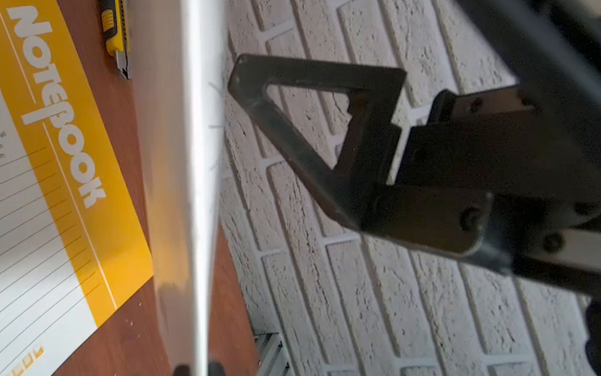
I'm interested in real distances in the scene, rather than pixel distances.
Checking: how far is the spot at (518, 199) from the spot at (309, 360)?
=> 19.4 in
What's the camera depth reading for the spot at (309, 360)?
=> That's 22.9 in.
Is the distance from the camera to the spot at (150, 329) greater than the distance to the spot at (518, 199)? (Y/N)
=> Y.
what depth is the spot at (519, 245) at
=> 5.7 in, roughly.
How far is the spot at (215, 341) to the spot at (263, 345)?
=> 5.8 in
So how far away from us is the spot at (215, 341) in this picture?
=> Looks like 16.8 in.
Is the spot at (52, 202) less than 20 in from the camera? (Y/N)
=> Y.
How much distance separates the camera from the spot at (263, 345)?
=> 22.1 in.
